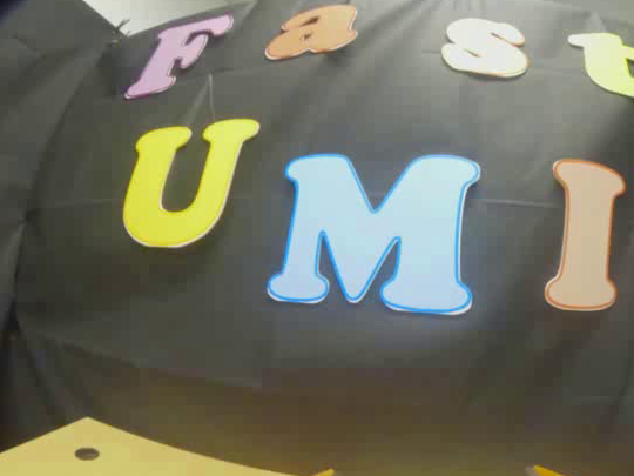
1. The point at (174, 423) is how far from the camera?
Close to 638 mm.
2. How far into the scene is the point at (215, 310), counting from the camera?
I'd say 675 mm.
3. Tell me the distance between the camera and the point at (338, 309).
It's 614 mm away.
